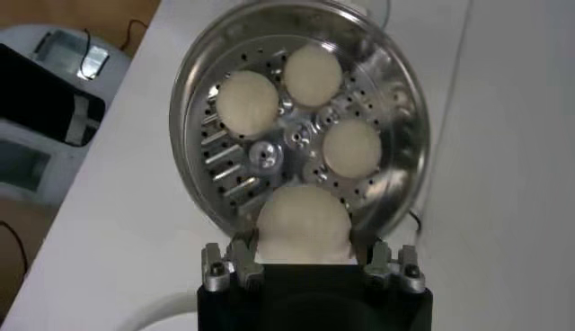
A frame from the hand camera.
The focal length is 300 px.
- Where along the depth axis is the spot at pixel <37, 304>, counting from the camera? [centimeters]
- About 41.9 centimeters
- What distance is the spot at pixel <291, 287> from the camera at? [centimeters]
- About 14.5 centimeters
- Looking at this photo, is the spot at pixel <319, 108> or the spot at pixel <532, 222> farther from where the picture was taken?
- The spot at pixel <532, 222>
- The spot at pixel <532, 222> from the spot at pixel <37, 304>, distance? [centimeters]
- About 84.9 centimeters
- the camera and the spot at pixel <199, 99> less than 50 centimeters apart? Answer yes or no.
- Yes
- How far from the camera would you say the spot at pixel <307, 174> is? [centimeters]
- About 37.7 centimeters
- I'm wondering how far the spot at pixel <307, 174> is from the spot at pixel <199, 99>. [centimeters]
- About 16.3 centimeters
